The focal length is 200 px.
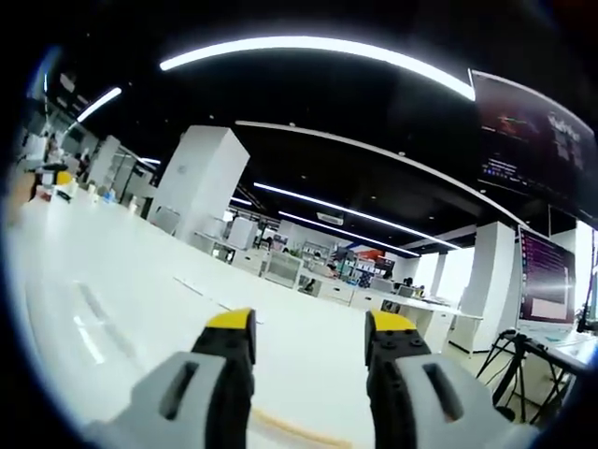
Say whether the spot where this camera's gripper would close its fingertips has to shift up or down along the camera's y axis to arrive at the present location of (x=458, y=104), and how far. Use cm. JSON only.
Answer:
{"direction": "up", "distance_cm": 139.2}

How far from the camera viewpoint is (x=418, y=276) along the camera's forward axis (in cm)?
449.1

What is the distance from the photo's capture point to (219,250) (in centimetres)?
368.4

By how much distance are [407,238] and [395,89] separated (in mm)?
3826

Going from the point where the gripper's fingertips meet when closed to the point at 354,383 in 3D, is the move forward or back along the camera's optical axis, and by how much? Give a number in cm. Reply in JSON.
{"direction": "forward", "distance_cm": 12.6}

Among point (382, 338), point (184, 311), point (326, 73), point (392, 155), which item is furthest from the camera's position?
point (392, 155)

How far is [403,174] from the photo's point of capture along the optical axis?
2.89 meters

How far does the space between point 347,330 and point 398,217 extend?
4.32 meters

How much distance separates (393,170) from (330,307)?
8.892ft

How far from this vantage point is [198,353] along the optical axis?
5.9 cm

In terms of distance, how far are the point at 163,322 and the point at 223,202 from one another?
355.6 centimetres

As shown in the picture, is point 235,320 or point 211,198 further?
point 211,198

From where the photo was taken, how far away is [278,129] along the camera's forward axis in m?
2.81

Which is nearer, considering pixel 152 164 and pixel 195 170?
pixel 195 170

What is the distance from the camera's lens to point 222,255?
372.5 cm

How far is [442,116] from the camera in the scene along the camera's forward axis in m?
1.64

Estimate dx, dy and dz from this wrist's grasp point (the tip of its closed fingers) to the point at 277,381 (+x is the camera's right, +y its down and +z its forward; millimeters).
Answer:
(-60, 167, 89)

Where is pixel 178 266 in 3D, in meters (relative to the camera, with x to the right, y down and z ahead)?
(-0.480, 0.143, 0.588)

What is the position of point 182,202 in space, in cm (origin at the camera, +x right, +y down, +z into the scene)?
(-202.4, -38.3, 261.4)

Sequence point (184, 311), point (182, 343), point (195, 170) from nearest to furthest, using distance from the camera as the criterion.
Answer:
point (182, 343) → point (184, 311) → point (195, 170)

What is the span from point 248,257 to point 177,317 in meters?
2.19

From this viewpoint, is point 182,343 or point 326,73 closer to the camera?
point 182,343

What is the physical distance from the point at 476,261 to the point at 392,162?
272.6 centimetres

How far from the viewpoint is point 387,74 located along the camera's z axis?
1.46 metres

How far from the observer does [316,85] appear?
6.236 ft

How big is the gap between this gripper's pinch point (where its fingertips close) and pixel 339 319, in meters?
0.64

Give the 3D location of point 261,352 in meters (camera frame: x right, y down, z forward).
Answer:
(-0.089, 0.222, 0.291)
